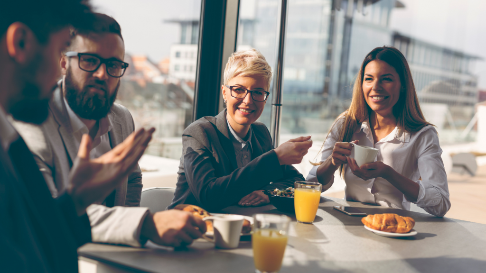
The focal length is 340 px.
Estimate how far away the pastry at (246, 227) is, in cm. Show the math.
Endpoints: (246, 219), (243, 233)
Real size ≈ 4.2 cm
Apparent size = √((246 − 243)² + (233 − 219)²) = 14 px
Distance from the camera = focal length × real size ÷ apparent size = 340 × 4.2 ÷ 14 = 102.0 cm
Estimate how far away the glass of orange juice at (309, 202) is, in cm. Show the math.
Endpoints: (308, 181), (305, 223)
Real size ≈ 14.3 cm
Apparent size = √((308 − 305)² + (223 − 181)²) = 42 px
Distance from the camera = focal length × real size ÷ apparent size = 340 × 14.3 ÷ 42 = 115.8 cm
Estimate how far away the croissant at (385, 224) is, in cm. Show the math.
Endpoints: (361, 219), (414, 225)
Real size ≈ 17.1 cm
Apparent size = √((414 − 361)² + (225 − 219)²) = 53 px
Distance from the camera = focal length × real size ÷ apparent size = 340 × 17.1 ÷ 53 = 109.7 cm
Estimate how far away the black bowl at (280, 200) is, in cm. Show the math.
Endpoints: (266, 193), (294, 203)
Real size ≈ 11.0 cm
Apparent size = √((294 − 266)² + (203 − 193)²) = 30 px
Distance from the camera = focal length × real size ÷ apparent size = 340 × 11.0 ÷ 30 = 124.7 cm
